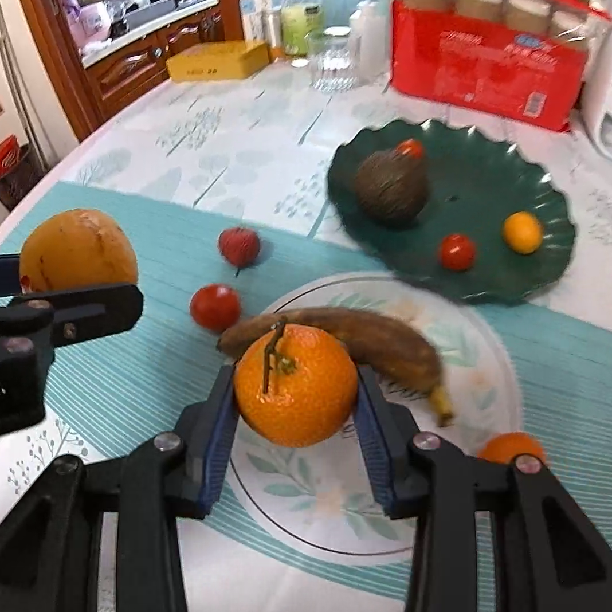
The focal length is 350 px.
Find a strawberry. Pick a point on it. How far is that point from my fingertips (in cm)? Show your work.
Where the fingertips would meet: at (298, 379), depth ≈ 12.9 cm
Strawberry: at (238, 244), depth ≈ 26.7 cm
Ahead = object depth − fingertip depth = 26.7 − 12.9 = 13.8 cm
Right of the fingertips ≈ -4.5 cm
Down from the fingertips ≈ -6.6 cm
Total distance = √(ahead² + right² + down²) = √(13.8² + (-4.5)² + (-6.6)²) = 15.9 cm
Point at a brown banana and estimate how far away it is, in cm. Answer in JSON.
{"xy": [351, 333], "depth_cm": 20.6}
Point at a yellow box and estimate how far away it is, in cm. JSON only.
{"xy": [216, 60], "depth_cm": 52.9}
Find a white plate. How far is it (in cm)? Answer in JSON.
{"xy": [477, 347], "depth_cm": 22.3}
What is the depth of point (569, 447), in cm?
16.6
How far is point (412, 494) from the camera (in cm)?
6.5
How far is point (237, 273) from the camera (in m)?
0.283
